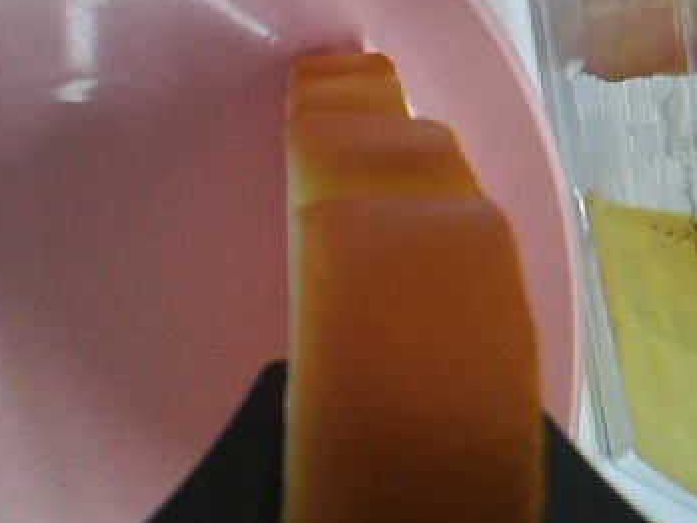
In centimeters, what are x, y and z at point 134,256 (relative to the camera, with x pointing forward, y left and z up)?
(17.5, 3.8, 0.1)

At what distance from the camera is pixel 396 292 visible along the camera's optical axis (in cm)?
7.7

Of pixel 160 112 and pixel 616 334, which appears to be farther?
pixel 616 334

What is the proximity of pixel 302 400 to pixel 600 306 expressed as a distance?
203 millimetres

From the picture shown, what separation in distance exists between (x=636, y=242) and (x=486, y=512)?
0.597ft

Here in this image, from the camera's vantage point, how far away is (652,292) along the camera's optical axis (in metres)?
0.247

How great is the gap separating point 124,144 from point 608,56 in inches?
4.77

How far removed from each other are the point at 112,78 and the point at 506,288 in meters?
0.107

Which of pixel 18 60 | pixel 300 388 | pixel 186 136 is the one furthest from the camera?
pixel 186 136

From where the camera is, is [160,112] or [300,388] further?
[160,112]

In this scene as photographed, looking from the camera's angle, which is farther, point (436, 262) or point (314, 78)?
point (314, 78)

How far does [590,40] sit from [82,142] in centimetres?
12.9

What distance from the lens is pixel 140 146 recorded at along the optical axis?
0.564 ft

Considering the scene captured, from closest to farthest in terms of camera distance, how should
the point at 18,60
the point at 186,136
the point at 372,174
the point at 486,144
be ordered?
the point at 372,174
the point at 18,60
the point at 186,136
the point at 486,144

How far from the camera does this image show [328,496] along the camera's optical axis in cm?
7.4

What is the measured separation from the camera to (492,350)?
0.251ft

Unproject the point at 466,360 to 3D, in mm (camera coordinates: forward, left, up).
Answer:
(76, -9, -8)

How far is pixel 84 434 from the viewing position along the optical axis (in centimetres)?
17.5

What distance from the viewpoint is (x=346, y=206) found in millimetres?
84

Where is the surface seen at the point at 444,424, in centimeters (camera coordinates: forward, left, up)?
(7.5, -0.7, -1.2)

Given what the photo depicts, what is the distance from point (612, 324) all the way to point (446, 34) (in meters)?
0.112

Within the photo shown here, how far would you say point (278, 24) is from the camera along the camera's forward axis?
0.180 meters

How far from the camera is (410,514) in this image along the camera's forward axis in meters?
0.075
